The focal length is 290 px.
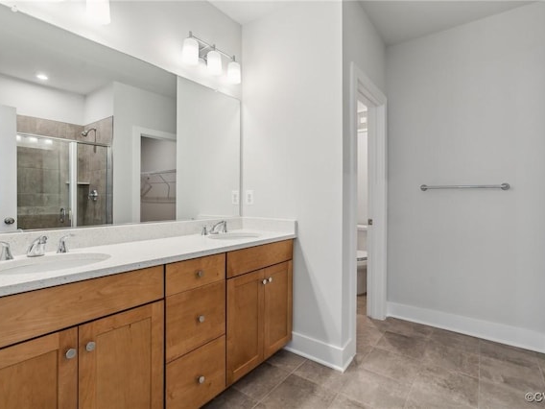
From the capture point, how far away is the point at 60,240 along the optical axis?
133cm

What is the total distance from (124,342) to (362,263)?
8.57 ft

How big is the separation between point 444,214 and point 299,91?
5.20ft

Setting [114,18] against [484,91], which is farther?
[484,91]

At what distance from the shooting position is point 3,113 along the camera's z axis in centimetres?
126

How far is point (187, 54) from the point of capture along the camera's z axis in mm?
1900

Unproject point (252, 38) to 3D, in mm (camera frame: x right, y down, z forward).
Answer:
(-154, -1310, 2300)

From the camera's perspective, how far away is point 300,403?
1.53 meters

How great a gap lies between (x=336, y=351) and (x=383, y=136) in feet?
5.89

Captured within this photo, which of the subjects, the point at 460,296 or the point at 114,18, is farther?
the point at 460,296

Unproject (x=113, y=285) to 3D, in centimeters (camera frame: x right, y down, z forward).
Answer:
(-58, 29, 107)

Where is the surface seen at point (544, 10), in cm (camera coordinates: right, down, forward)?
(191, -137, 200)

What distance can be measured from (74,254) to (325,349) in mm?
1547

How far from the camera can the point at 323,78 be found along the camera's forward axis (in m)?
1.91

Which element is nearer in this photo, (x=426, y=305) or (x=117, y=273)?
(x=117, y=273)

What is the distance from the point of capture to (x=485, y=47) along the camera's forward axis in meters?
2.23

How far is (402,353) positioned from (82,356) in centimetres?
193

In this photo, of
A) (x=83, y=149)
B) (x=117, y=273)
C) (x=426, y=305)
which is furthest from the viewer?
(x=426, y=305)

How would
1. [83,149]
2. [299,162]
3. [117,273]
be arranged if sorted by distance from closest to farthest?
1. [117,273]
2. [83,149]
3. [299,162]

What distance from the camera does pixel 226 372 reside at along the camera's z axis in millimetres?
1519

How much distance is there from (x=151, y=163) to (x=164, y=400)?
1.27 metres

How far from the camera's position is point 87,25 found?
1.49 meters

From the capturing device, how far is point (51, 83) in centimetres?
141
